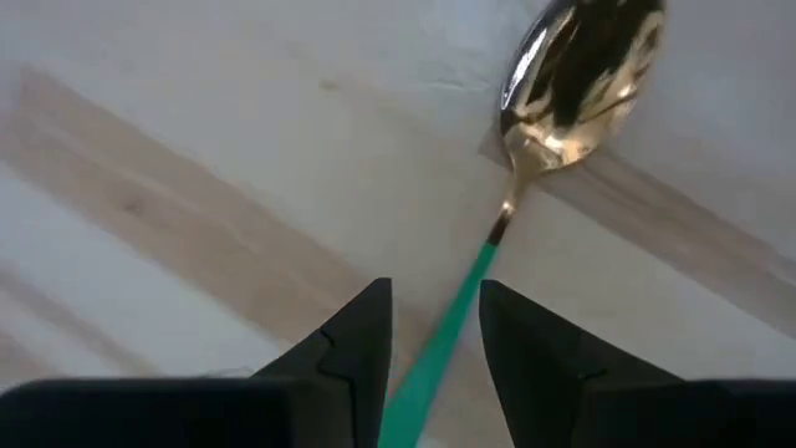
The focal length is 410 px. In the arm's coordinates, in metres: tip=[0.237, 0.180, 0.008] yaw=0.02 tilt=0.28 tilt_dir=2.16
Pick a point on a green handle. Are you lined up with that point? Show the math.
Green handle: at (450, 326)
Going straight down, the gripper lands at: (441, 278)
Offset right in the picture ≈ 0.004 m
Offset up in the picture ≈ -0.016 m
Picture right, in the arm's axes = (cos(yaw), sin(yaw)) = (cos(0.02), sin(0.02)) = (1.000, 0.020)
Picture up, in the arm's axes = (-sin(yaw), cos(yaw)) = (-0.020, 1.000)
Move = offset right · picture right + offset up · picture up = 0.004 · (1.000, 0.020) + (-0.016) · (-0.020, 1.000) = (0.004, -0.016) m
Goal = tip + move = (0.237, 0.180) + (0.004, -0.016) = (0.241, 0.164) m
Length of the move = √(0.004² + (-0.016)²) = 0.016 m
Lined up (within 0.02 m)? 0.016 < 0.02, so yes
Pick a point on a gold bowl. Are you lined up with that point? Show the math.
Gold bowl: at (578, 75)
Going straight down, the gripper lands at: (441, 278)
Offset right in the picture ≈ 0.037 m
Offset up in the picture ≈ 0.059 m
Picture right, in the arm's axes = (cos(yaw), sin(yaw)) = (cos(0.02), sin(0.02)) = (1.000, 0.020)
Picture up, in the arm's axes = (-sin(yaw), cos(yaw)) = (-0.020, 1.000)
Move = offset right · picture right + offset up · picture up = 0.037 · (1.000, 0.020) + 0.059 · (-0.020, 1.000) = (0.036, 0.060) m
Goal = tip + move = (0.237, 0.180) + (0.036, 0.060) = (0.273, 0.240) m
Length of the move = √(0.036² + 0.060²) = 0.070 m
Lined up (within 0.02 m)? 0.070 ≥ 0.02, so no
